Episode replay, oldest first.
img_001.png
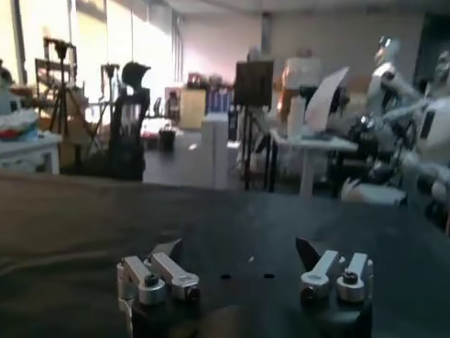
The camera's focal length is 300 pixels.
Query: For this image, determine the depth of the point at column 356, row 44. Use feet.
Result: 22.7 feet
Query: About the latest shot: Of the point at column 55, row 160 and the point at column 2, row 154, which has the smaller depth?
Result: The point at column 2, row 154
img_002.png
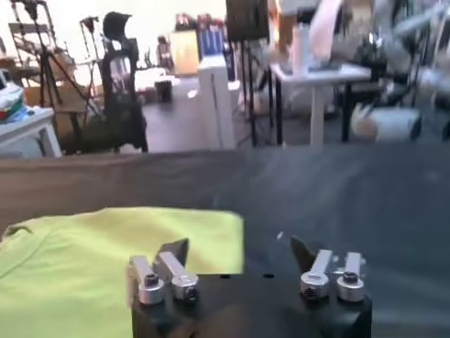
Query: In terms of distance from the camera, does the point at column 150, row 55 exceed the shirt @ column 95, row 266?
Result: Yes
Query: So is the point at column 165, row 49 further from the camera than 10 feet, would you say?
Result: Yes
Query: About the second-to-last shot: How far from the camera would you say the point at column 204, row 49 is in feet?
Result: 23.5 feet
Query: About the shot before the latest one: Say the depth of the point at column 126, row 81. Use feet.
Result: 6.6 feet
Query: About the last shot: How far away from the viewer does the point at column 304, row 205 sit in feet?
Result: 1.3 feet
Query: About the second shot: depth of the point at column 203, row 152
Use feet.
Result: 2.0 feet
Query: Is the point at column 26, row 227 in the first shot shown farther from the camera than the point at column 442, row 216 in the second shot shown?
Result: Yes
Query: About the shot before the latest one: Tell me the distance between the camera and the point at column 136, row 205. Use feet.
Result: 1.8 feet
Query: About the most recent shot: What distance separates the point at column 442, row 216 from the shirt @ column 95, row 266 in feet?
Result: 1.3 feet
